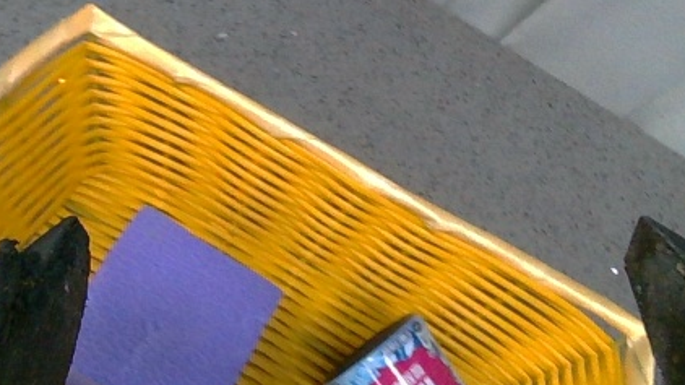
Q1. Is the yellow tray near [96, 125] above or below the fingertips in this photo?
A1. above

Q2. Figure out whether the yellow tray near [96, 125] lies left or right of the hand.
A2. left

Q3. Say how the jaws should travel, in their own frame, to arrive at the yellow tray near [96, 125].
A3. left by 10 centimetres; down by 8 centimetres; forward by 17 centimetres

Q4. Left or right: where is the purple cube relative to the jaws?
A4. left

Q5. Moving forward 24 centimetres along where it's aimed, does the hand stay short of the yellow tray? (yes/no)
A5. no

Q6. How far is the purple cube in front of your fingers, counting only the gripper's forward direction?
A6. 7 centimetres

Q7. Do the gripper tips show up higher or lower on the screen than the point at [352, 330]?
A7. higher

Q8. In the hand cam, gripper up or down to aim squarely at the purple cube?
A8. down

